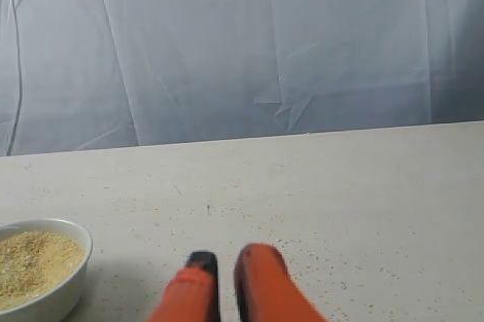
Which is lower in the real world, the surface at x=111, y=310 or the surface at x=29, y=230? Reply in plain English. The surface at x=111, y=310 is lower.
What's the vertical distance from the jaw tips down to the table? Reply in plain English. The drop is 20.7 centimeters.
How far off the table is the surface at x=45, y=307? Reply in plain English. It's 4.6 centimeters up.
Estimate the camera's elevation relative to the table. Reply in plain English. It's 28.7 centimeters up.
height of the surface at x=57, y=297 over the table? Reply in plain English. Its height is 4.7 centimeters.
